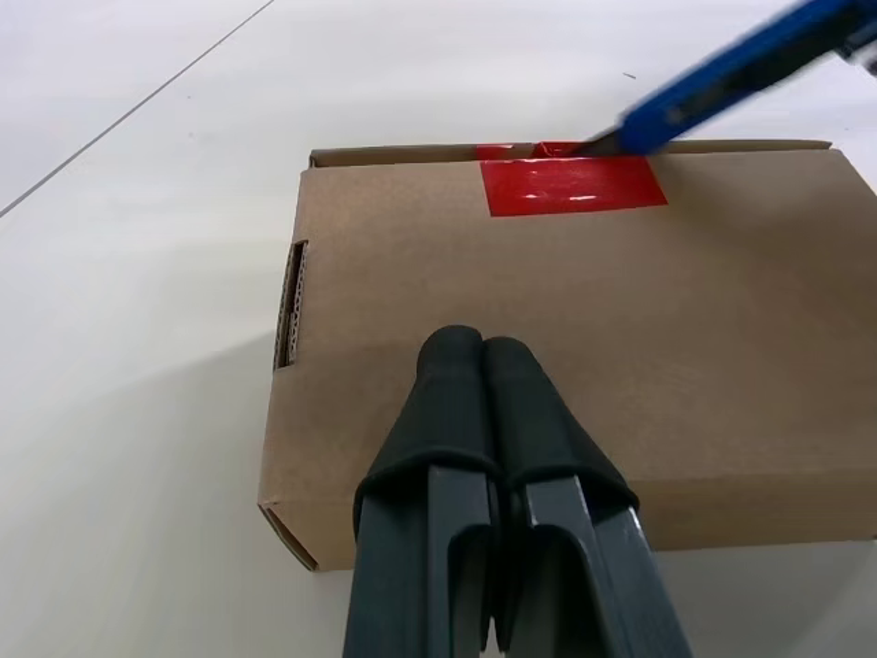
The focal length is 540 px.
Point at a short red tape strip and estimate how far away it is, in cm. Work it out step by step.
Pixel: (552, 185)
Opposite edges: (485, 189), (656, 182)
Apparent size = √((656 − 485)² + (189 − 182)²) = 171 px
Physical size ≈ 4.7 cm
Depth = focal length × physical size / apparent size = 540 × 4.7 / 171 = 14.8 cm
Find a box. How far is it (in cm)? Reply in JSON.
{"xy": [689, 288], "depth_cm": 12.3}
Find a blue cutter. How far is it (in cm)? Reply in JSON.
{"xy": [817, 28], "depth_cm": 12.3}
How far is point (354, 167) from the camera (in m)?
0.149
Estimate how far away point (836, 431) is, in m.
0.100
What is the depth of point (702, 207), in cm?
14.1
